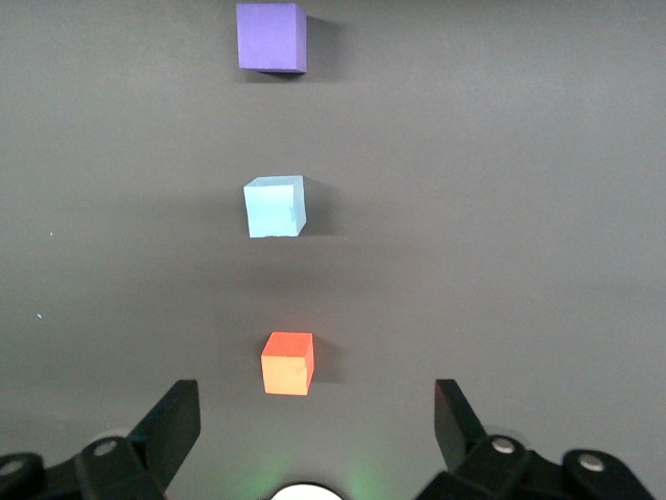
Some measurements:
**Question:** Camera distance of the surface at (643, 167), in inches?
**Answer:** Approximately 17.6in

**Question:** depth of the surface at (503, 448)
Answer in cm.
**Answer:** Approximately 10.3cm

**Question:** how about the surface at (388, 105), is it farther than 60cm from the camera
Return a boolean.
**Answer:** False

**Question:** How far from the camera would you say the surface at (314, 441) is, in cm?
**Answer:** Approximately 64.5cm

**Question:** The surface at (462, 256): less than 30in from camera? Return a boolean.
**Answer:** True

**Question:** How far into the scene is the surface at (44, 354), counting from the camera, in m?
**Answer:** Approximately 0.651m

